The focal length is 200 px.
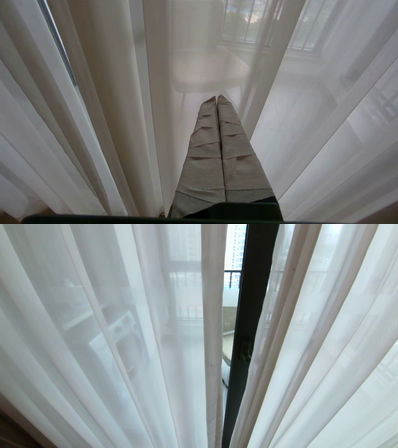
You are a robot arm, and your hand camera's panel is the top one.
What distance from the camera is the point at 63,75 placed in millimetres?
392

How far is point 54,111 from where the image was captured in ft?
1.452
